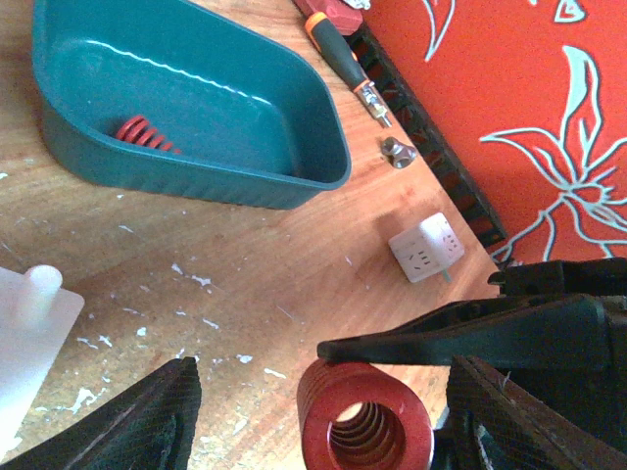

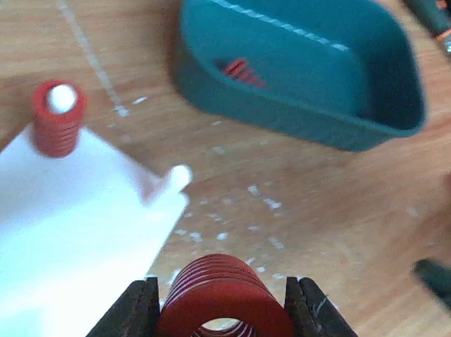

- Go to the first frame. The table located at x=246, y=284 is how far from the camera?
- Looks like 0.308 m.
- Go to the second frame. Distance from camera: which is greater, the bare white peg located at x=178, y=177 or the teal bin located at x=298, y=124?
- It's the teal bin.
